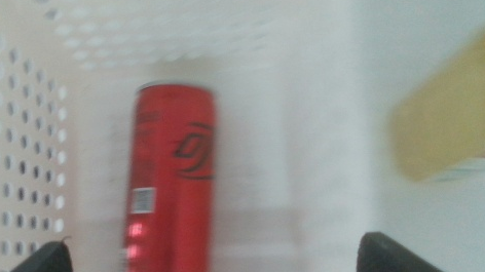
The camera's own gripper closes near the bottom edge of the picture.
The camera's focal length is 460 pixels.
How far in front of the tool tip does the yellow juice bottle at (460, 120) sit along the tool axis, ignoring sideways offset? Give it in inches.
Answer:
Approx. 4.7 inches.
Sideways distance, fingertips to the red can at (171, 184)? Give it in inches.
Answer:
Roughly 0.8 inches left.
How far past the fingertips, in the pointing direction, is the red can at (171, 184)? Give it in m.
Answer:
Around 0.132 meters forward.
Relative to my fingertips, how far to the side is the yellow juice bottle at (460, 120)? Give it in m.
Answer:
For the yellow juice bottle at (460, 120): 0.125 meters right.
